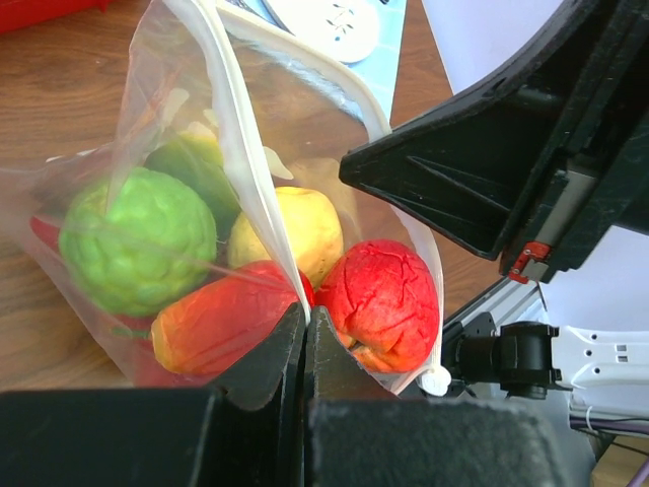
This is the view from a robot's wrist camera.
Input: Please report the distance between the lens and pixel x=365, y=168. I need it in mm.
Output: 179 mm.
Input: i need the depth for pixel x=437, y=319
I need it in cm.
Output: 19.7 cm.
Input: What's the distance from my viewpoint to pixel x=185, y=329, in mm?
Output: 180 mm.
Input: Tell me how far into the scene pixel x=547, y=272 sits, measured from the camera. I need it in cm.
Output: 14.3 cm.
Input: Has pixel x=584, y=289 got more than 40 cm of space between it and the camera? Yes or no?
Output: Yes.
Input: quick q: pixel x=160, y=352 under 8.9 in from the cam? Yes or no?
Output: Yes.
